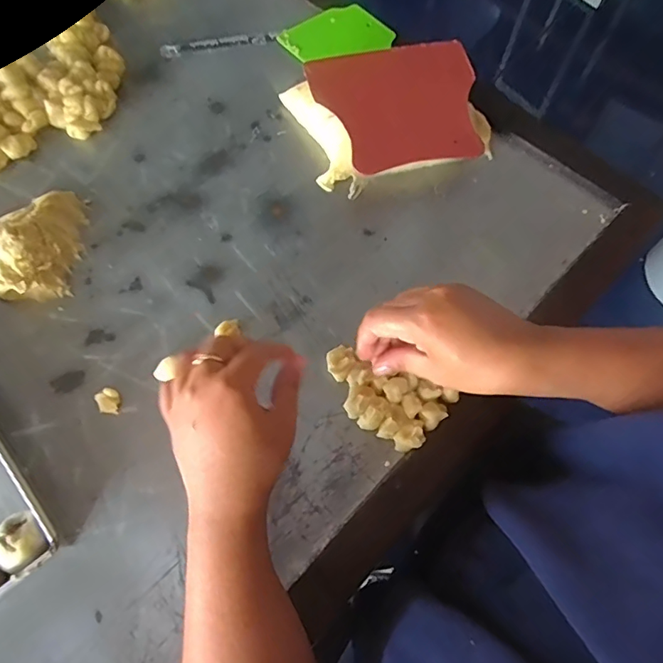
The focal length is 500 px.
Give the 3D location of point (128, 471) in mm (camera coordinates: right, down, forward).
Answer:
(-157, 109, 388)

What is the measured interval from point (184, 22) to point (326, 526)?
0.62 m

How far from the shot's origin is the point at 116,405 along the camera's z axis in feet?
1.34

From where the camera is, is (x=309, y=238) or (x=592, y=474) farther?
(x=309, y=238)

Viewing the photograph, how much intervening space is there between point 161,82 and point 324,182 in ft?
0.75

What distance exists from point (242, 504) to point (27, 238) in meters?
0.30

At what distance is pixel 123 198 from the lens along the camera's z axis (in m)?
0.51

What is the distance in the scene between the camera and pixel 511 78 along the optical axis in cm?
251.0

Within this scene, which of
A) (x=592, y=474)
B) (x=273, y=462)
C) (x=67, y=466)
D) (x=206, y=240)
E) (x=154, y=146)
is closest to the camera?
(x=592, y=474)

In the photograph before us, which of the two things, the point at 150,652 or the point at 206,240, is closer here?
the point at 150,652

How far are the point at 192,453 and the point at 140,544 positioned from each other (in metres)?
0.10

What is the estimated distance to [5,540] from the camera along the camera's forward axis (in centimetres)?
34.5

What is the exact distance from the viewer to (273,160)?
0.54 meters

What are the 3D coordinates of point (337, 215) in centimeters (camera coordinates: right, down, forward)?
(0.6, -11.8, 50.8)

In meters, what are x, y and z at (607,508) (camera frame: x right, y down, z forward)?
(0.142, 0.091, 0.252)

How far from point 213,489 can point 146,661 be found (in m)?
0.14

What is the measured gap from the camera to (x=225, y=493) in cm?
31.6

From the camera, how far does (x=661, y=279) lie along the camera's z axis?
1.23m

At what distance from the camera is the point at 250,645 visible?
0.965ft

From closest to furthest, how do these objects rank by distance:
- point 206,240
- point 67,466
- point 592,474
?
1. point 592,474
2. point 67,466
3. point 206,240

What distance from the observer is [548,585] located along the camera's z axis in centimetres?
24.1

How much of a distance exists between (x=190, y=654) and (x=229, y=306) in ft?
0.89

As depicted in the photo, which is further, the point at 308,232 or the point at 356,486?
the point at 308,232
